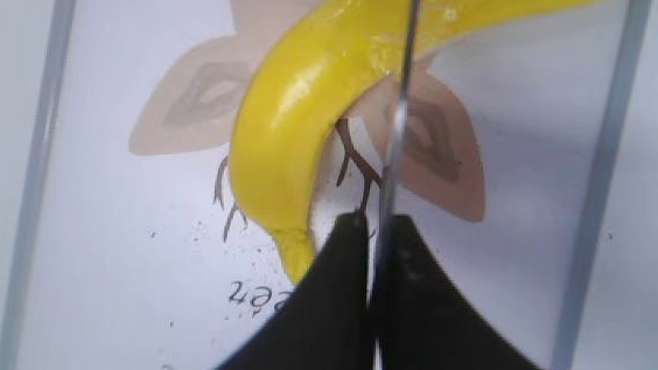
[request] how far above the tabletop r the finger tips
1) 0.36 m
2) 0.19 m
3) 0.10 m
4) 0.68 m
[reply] 3) 0.10 m
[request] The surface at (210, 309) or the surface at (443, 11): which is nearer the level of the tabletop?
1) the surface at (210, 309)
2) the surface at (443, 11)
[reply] 1) the surface at (210, 309)
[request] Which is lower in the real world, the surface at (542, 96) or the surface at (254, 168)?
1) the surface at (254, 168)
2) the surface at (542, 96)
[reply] 2) the surface at (542, 96)
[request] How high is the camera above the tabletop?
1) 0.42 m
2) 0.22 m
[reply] 2) 0.22 m
